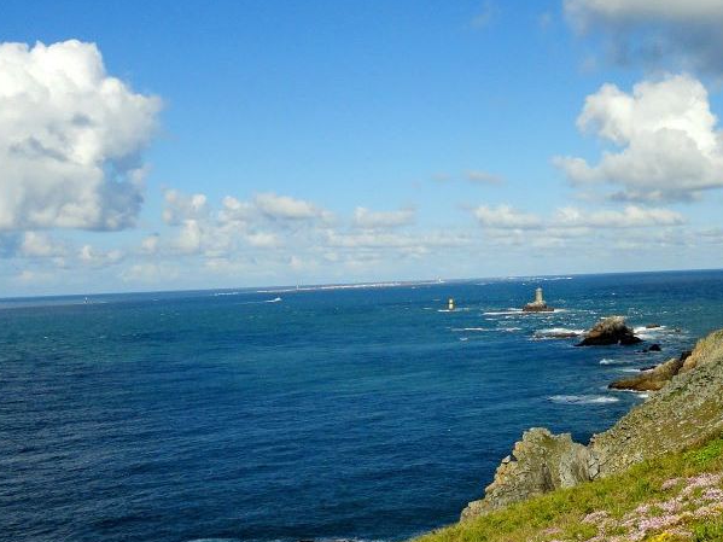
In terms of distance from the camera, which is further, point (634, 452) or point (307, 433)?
point (307, 433)

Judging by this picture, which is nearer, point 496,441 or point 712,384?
point 712,384

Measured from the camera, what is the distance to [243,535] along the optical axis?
5309cm

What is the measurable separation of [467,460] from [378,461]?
8.32m

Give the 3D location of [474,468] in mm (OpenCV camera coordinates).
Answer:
(10213, 17112, 60302)

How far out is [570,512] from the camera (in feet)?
90.2

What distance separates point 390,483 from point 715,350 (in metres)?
38.6

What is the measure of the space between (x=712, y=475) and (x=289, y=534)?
35.8 meters

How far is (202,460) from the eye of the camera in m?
72.3

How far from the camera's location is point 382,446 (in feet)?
233

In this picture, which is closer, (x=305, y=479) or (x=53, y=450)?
(x=305, y=479)

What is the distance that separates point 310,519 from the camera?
5433cm

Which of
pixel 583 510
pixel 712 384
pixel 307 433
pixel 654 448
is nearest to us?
pixel 583 510

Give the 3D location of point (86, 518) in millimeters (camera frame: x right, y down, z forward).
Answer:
(-19806, 18640, 59350)

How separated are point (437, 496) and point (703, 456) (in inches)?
1215

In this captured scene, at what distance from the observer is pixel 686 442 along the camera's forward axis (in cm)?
3774

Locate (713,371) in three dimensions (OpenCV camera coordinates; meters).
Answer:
(30.62, 8.93, 56.22)

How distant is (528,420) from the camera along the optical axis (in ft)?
246

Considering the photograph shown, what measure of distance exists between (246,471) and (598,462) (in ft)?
112

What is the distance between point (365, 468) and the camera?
211 ft

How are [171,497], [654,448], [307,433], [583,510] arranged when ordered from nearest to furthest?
[583,510] < [654,448] < [171,497] < [307,433]

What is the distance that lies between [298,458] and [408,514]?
19762mm

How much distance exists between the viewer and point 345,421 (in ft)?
270
